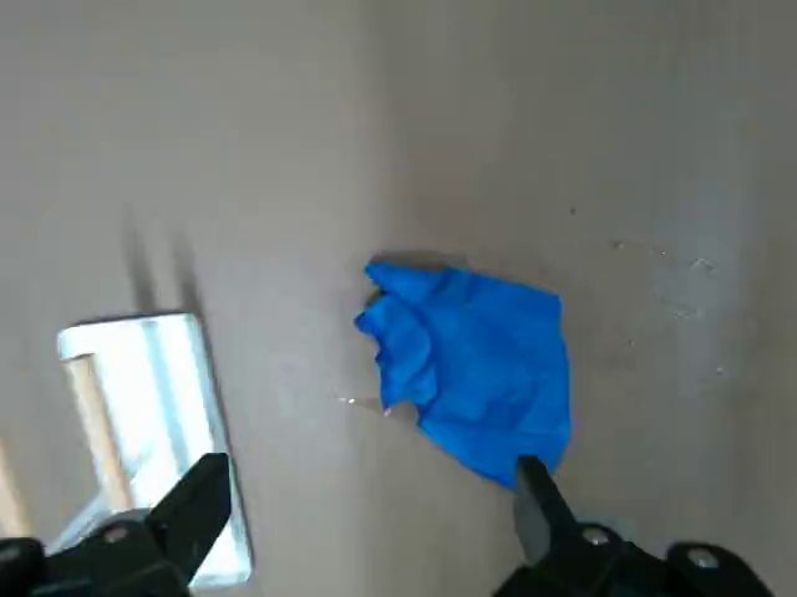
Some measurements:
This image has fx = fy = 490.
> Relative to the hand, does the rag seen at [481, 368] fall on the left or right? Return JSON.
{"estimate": "right"}
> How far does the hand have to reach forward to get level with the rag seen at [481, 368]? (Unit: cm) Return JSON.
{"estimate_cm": 19.5}
